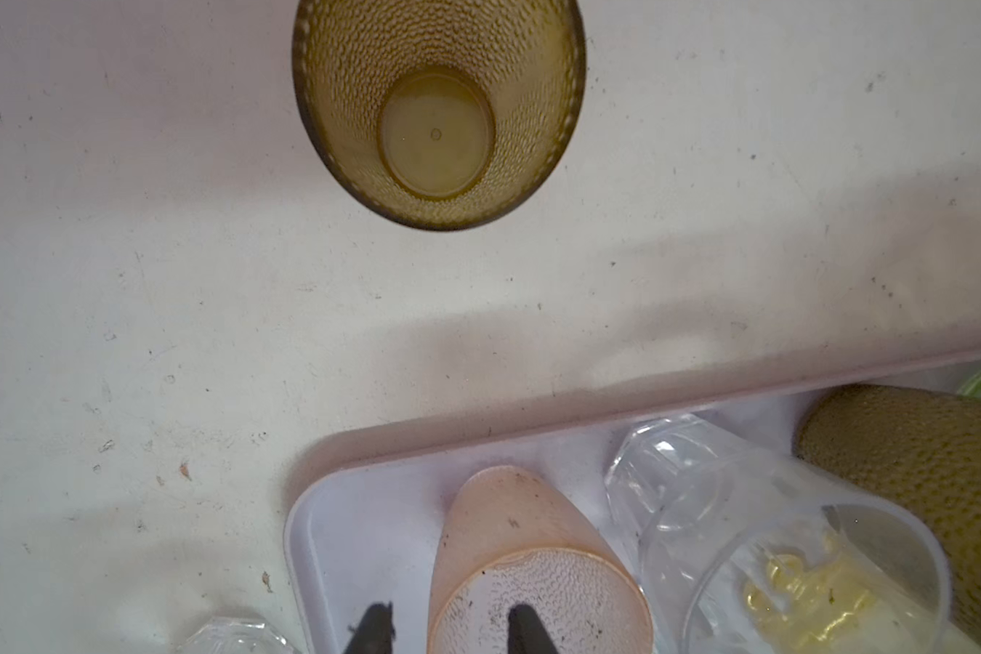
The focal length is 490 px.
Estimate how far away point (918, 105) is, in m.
0.20
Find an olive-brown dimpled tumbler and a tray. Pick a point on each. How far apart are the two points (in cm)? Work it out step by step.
Olive-brown dimpled tumbler: at (438, 54), depth ≈ 18.0 cm
Tray: at (365, 520), depth ≈ 22.7 cm
Difference in the image plane ≈ 17.8 cm
Depth difference = 22.7 - 18.0 = 4.7 cm
Distance = √(difference in the image plane² + depth difference²) = √(17.8² + 4.7²) = 18.4 cm
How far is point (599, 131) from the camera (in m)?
0.20
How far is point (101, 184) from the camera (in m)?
0.20
